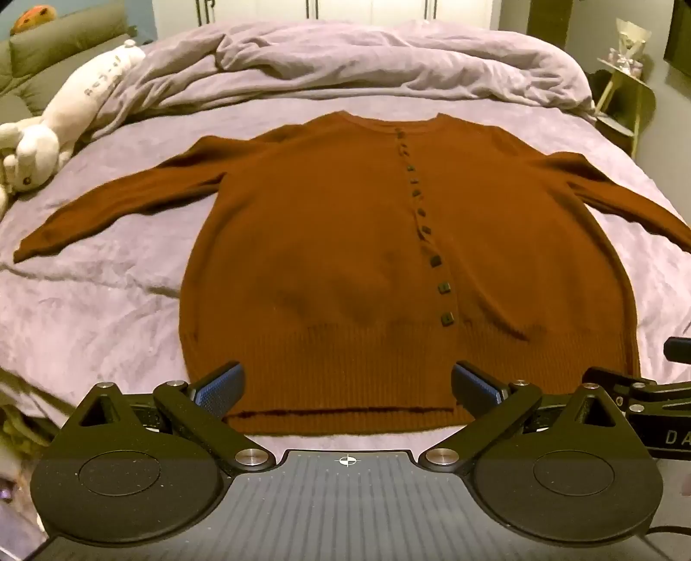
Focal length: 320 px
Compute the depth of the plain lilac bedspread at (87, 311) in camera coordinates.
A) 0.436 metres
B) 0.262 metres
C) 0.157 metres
B
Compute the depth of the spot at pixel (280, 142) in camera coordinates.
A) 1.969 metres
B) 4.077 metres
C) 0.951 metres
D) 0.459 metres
D
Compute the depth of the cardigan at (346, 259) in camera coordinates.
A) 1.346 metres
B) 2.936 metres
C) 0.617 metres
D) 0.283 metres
D
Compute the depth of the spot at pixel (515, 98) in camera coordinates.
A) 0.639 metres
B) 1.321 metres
A
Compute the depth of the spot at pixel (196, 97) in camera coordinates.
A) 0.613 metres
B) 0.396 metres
A
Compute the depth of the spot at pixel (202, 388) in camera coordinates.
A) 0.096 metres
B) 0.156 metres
A
